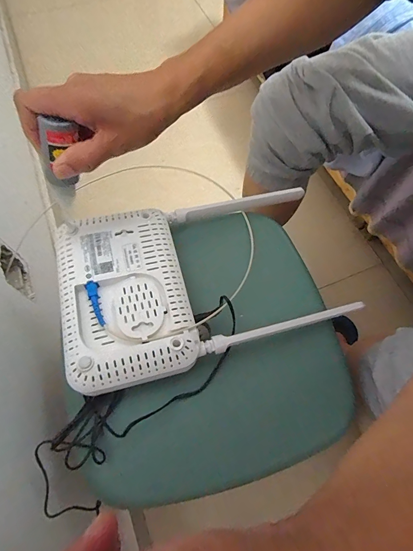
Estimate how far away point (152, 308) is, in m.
0.307
